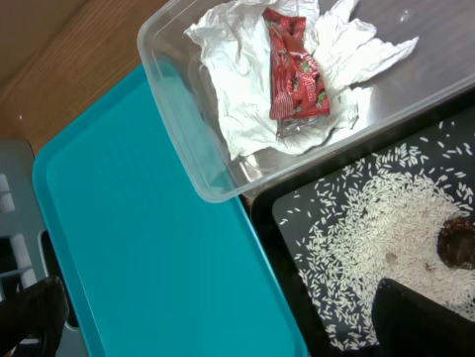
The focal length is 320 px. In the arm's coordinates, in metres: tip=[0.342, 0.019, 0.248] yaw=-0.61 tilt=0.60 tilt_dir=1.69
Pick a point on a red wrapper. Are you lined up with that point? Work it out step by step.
Red wrapper: at (298, 93)
Where the gripper would land if lowered straight down: (322, 213)
Offset right in the picture ≈ -0.015 m
Offset up in the picture ≈ 0.112 m
Picture right, in the arm's axes = (cos(yaw), sin(yaw)) = (cos(-0.61), sin(-0.61)) = (0.820, -0.573)
Picture up, in the arm's axes = (-sin(yaw), cos(yaw)) = (0.573, 0.820)
Move = offset right × picture right + offset up × picture up = -0.015 × (0.820, -0.573) + 0.112 × (0.573, 0.820) = (0.052, 0.100) m
New position = tip + move = (0.342, 0.019) + (0.052, 0.100) = (0.394, 0.119) m
Length of the move = √(0.052² + 0.100²) = 0.113 m
Lined up (within 0.02 m)? 0.113 ≥ 0.02, so no
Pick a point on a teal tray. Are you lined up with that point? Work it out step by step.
Teal tray: at (175, 293)
Where the gripper would land if lowered straight down: (322, 213)
Offset right in the picture ≈ -0.175 m
Offset up in the picture ≈ -0.107 m
Picture right, in the arm's axes = (cos(yaw), sin(yaw)) = (cos(-0.61), sin(-0.61)) = (0.820, -0.573)
Picture up, in the arm's axes = (-sin(yaw), cos(yaw)) = (0.573, 0.820)
Move = offset right × picture right + offset up × picture up = -0.175 × (0.820, -0.573) + (-0.107) × (0.573, 0.820) = (-0.205, 0.013) m
New position = tip + move = (0.342, 0.019) + (-0.205, 0.013) = (0.137, 0.032) m
Length of the move = √((-0.205)² + 0.013²) = 0.205 m
Lined up (within 0.02 m)? 0.205 ≥ 0.02, so no
